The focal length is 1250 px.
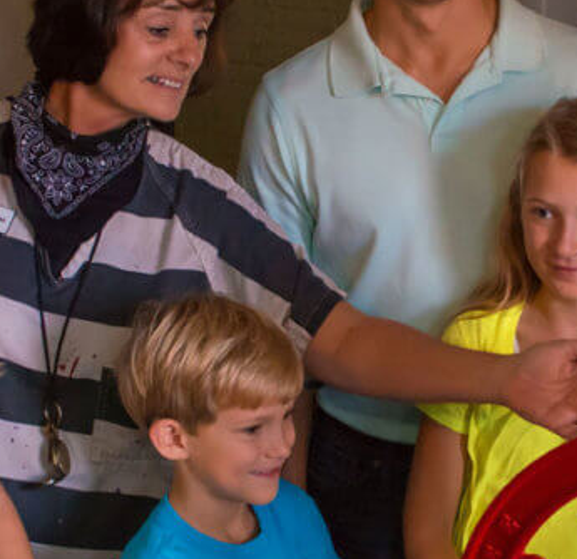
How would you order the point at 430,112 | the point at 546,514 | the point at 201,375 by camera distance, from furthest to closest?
the point at 430,112, the point at 201,375, the point at 546,514

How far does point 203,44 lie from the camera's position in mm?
1674

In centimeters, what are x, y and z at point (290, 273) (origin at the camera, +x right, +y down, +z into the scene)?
(0, -1, 169)

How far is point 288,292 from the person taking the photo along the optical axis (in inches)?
66.5

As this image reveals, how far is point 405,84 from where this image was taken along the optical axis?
1.89 meters

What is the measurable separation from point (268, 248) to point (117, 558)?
456 millimetres

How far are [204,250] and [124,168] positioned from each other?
0.15m

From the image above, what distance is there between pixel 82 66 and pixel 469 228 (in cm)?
64

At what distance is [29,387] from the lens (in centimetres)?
166

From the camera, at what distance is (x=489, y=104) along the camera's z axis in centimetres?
188

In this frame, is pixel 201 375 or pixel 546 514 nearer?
pixel 546 514

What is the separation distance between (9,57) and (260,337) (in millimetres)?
1783

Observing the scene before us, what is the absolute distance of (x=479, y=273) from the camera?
6.16 feet

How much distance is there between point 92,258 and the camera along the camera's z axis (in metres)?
1.65

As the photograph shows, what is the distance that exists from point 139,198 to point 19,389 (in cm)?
29

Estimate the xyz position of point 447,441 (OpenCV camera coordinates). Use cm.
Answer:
(23, 23, 178)

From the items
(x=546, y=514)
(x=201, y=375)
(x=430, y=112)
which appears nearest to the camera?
(x=546, y=514)

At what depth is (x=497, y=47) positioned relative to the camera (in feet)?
6.13

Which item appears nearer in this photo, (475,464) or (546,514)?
(546,514)

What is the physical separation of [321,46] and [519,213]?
448 millimetres

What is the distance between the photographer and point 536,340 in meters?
1.78

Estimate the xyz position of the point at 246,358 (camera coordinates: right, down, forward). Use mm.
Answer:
(-53, 101, 1606)
